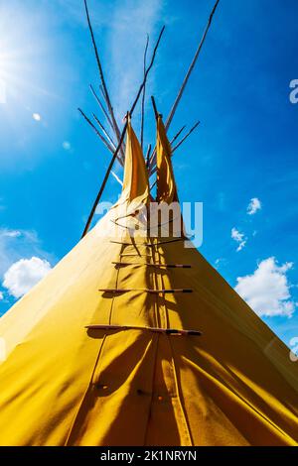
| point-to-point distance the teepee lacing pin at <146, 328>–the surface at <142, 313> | 78 mm. |
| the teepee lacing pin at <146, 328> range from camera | 1059 mm. |
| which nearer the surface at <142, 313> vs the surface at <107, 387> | The surface at <107, 387>. |
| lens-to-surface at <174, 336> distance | 1053 mm. |
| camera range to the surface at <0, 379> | 969 mm. |
